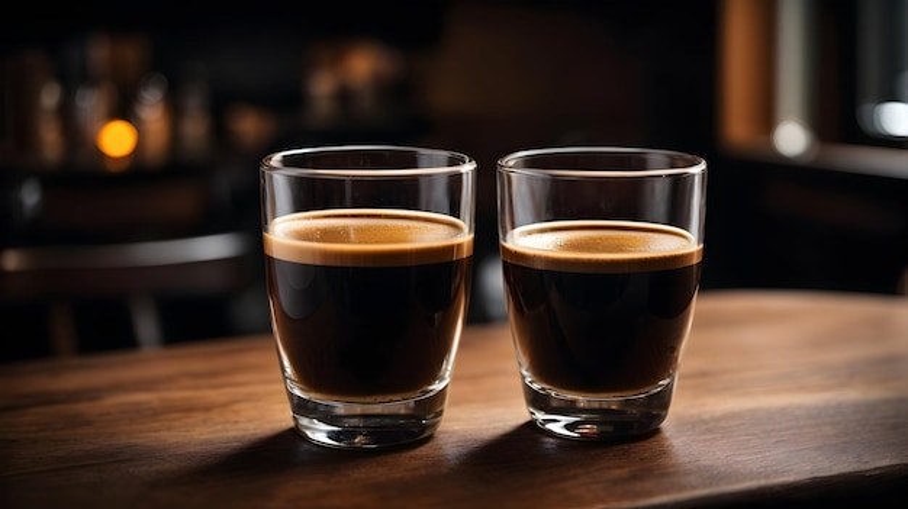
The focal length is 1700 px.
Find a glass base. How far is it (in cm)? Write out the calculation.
Position in the image: (367, 421)
Opposite edges: (293, 422), (440, 418)
Span in the image = √((440 − 293)² + (422 − 418)²) = 147 px
Actual span ≈ 4.3 cm
Distance = focal length × actual span / span in the image = 1700 × 4.3 / 147 = 49.7 cm
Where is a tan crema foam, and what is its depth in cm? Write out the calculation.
Position in the image: (367, 238)
Opposite edges: (263, 237), (472, 238)
Span in the image = √((472 − 263)² + (238 − 237)²) = 209 px
Actual span ≈ 6.0 cm
Distance = focal length × actual span / span in the image = 1700 × 6.0 / 209 = 48.8 cm
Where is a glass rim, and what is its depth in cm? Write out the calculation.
Position in the image: (367, 170)
Opposite edges: (263, 161), (475, 161)
Span in the image = 475 − 263 = 212 px
Actual span ≈ 6.3 cm
Distance = focal length × actual span / span in the image = 1700 × 6.3 / 212 = 50.5 cm
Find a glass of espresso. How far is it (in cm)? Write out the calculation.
Position in the image: (367, 287)
Opposite edges: (367, 148), (367, 447)
Span in the image = 447 − 148 = 299 px
Actual span ≈ 8.7 cm
Distance = focal length × actual span / span in the image = 1700 × 8.7 / 299 = 49.5 cm
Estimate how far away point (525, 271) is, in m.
0.51
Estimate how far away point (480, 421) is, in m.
0.52
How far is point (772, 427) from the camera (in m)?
0.51
